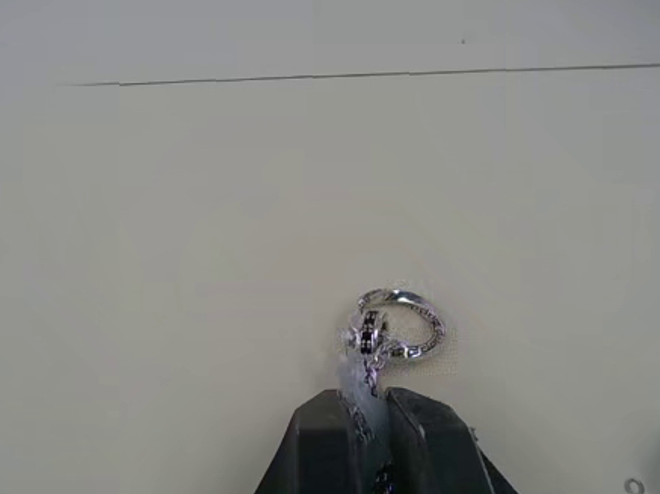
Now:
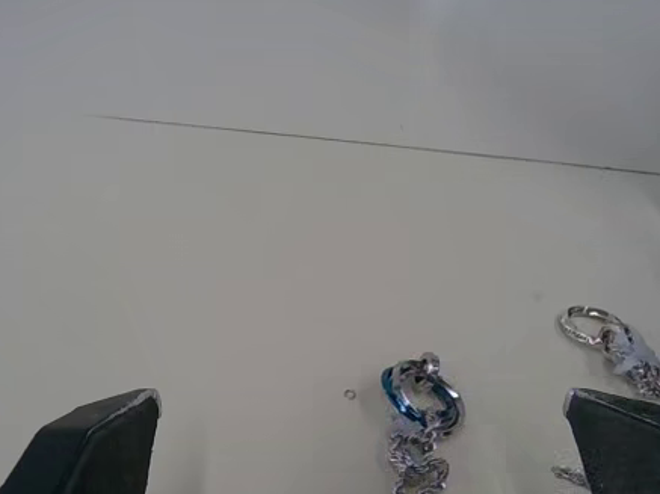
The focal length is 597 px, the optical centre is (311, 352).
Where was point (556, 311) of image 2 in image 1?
out of view
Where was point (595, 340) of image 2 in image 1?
out of view
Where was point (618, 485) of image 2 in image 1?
on the gripper
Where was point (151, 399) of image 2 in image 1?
on the gripper
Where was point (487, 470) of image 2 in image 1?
out of view
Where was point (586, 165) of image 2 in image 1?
out of view
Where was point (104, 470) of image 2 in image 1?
on the gripper
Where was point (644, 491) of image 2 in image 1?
on the gripper
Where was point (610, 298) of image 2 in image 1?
out of view
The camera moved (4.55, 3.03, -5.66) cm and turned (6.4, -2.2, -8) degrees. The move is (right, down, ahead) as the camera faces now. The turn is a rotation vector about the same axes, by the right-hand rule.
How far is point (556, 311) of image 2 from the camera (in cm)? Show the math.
Match in image 1: out of view, so can't triangulate
Depth by eye ≈ 19.0 cm
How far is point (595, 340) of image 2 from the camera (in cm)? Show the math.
Match in image 1: out of view, so can't triangulate
Depth by eye ≈ 18.0 cm
